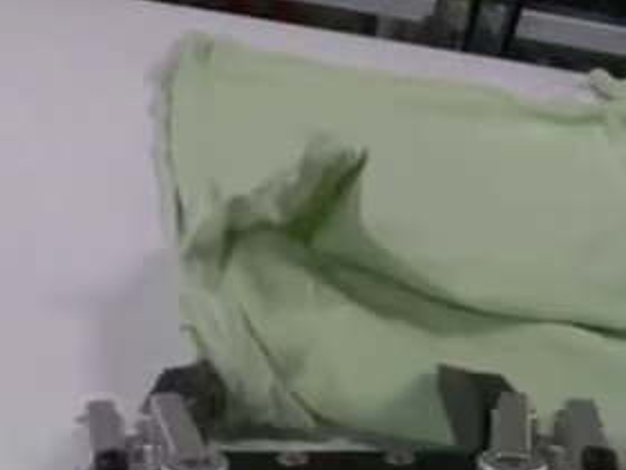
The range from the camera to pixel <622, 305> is 32 centimetres.
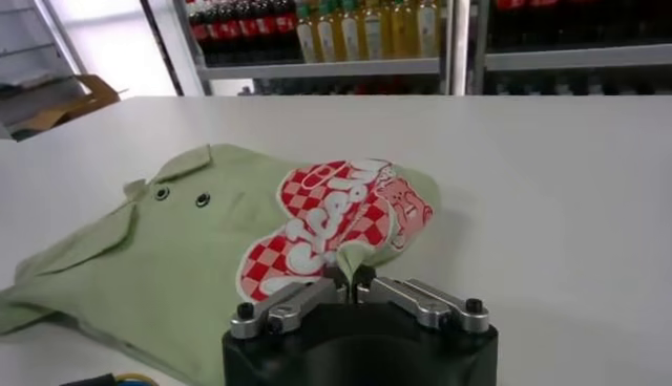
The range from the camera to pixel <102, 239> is 31 centimetres.
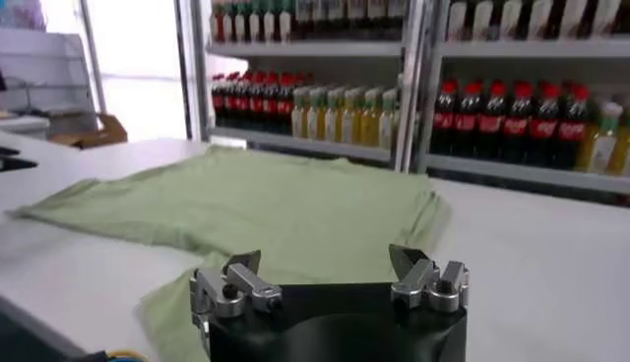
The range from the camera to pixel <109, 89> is 292 centimetres.
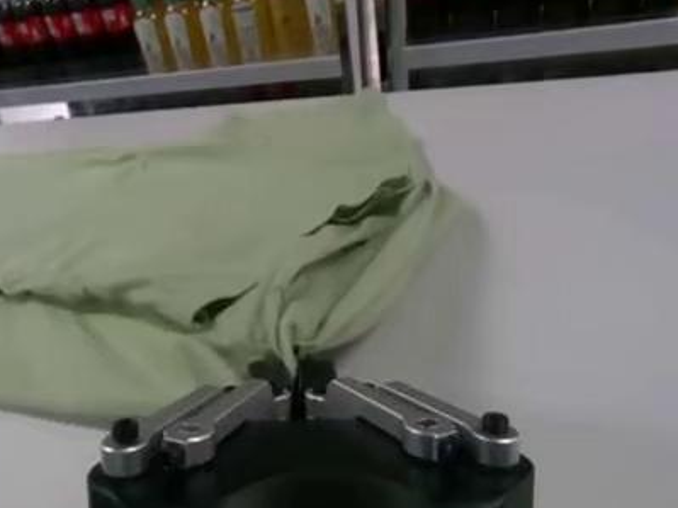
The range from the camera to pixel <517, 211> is 37 centimetres.
